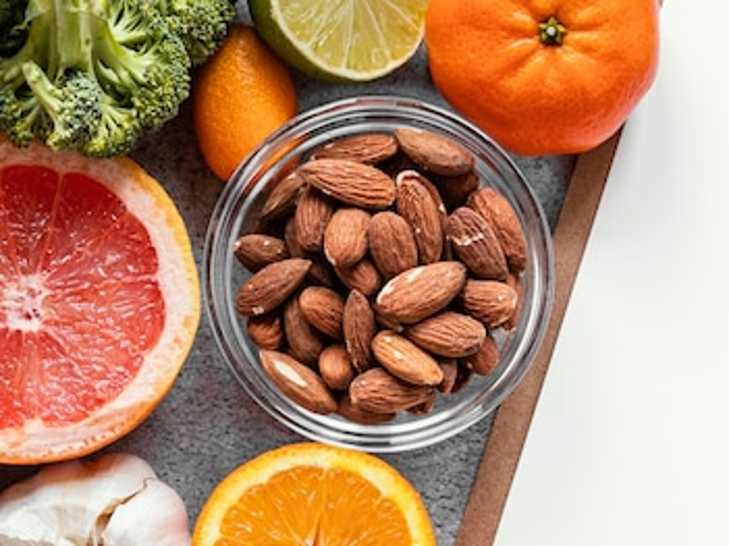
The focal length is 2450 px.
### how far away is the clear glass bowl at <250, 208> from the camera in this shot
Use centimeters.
Maybe 66.5 centimetres.

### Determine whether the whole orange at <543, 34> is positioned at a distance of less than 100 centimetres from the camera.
yes

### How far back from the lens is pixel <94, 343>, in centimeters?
It's 65.3 centimetres away.

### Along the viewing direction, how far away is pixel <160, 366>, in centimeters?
Roughly 65.0 centimetres from the viewpoint.

